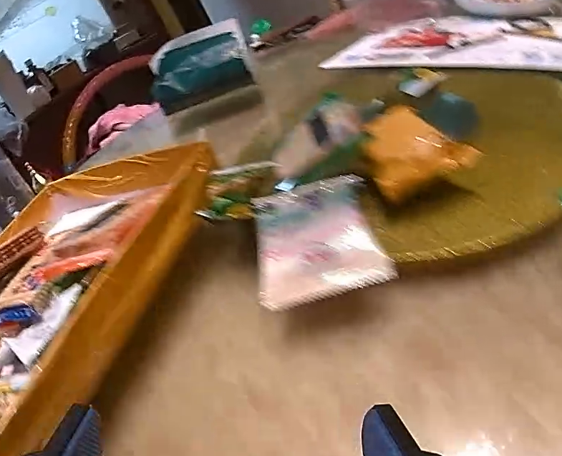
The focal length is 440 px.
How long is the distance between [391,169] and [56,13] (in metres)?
1.654

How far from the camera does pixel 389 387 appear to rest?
7.98 inches

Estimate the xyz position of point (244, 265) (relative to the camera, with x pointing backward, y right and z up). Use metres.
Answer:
(-0.322, -0.027, -0.028)

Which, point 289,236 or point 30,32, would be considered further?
point 30,32

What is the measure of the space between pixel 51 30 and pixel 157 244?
1551 millimetres

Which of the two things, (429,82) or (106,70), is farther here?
(106,70)

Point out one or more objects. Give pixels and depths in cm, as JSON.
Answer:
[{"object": "round marble table", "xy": [452, 375], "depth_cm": 19.4}, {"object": "yellow tray", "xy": [123, 268], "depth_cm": 24.8}, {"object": "orange bag", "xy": [417, 154], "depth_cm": 26.3}, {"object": "round green mat", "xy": [524, 168], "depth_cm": 26.7}, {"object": "teal tissue box", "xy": [202, 61], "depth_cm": 56.5}, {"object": "white packet", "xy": [316, 246], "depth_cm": 23.3}]

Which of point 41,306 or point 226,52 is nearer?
point 41,306

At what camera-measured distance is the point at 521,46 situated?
0.417 metres

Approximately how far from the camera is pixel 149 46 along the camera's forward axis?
1616 millimetres

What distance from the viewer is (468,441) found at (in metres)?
0.165

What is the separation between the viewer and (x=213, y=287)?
31.5 cm

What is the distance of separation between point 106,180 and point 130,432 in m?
0.261

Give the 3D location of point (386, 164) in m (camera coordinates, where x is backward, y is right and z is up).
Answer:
(-0.271, 0.066, 0.041)

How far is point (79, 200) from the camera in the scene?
43.7cm

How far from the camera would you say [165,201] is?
0.943 ft

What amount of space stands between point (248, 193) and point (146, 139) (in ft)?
1.420

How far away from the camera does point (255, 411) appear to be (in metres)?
0.217
